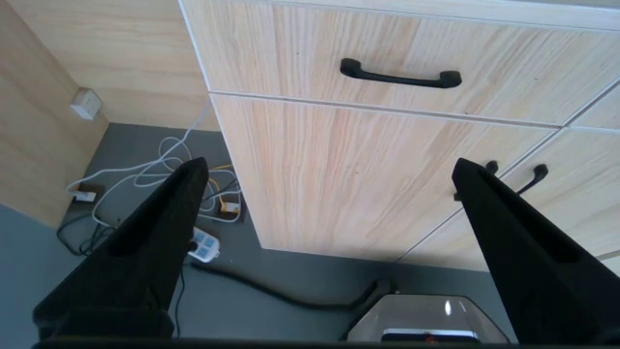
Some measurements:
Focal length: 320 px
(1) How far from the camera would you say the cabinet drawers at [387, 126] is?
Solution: Approximately 42.8 cm.
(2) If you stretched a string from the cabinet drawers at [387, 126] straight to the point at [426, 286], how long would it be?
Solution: Approximately 76.6 cm.
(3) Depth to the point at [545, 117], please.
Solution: Approximately 39.1 cm.
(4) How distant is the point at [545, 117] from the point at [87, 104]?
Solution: Approximately 123.3 cm.
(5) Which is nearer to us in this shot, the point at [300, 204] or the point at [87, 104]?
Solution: The point at [300, 204].
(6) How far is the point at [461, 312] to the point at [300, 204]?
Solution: Approximately 47.8 cm.
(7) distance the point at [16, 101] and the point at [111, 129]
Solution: Approximately 32.9 cm.
